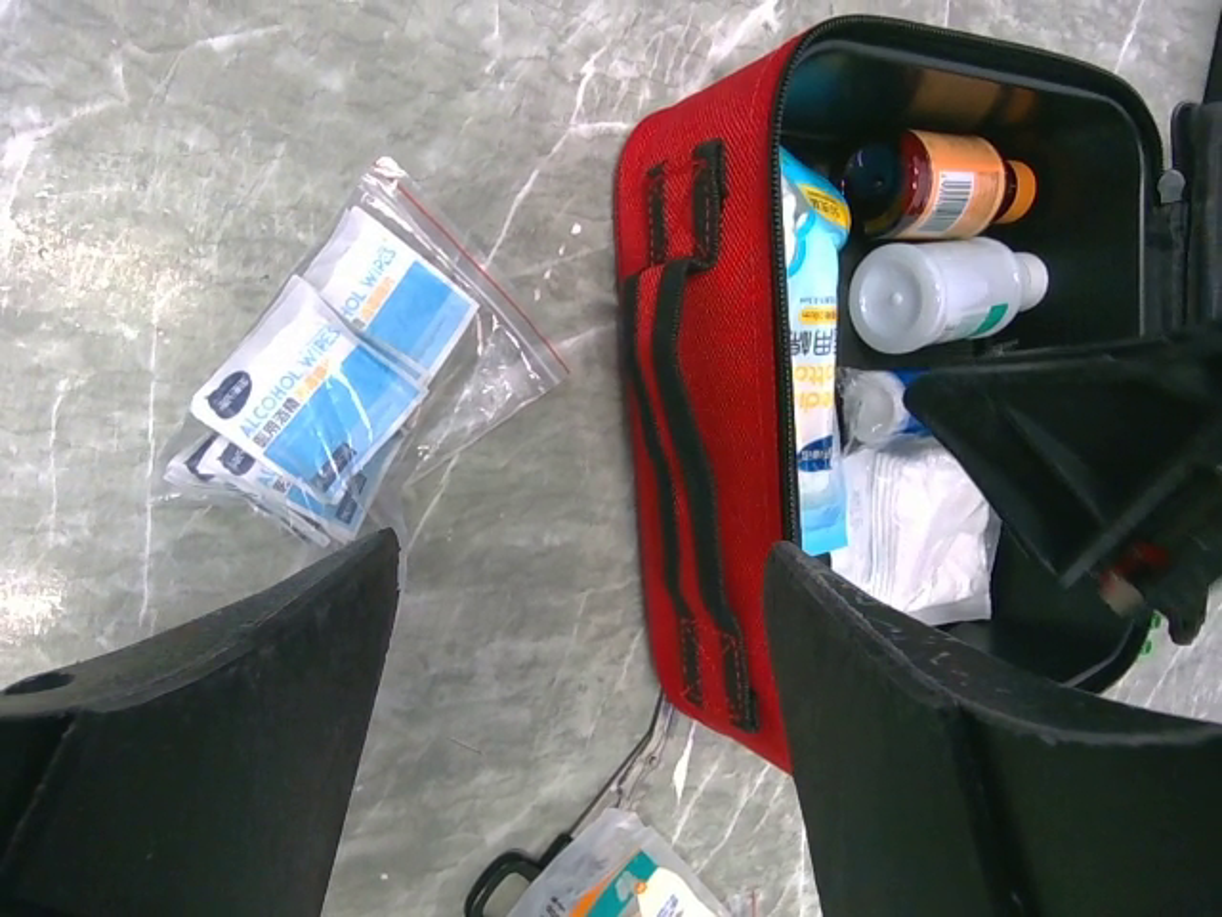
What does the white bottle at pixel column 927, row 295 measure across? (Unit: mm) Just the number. 40
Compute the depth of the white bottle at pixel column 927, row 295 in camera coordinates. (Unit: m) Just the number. 0.300
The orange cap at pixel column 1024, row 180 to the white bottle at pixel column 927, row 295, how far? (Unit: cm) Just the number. 9.2
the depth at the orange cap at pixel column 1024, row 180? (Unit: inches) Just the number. 13.2
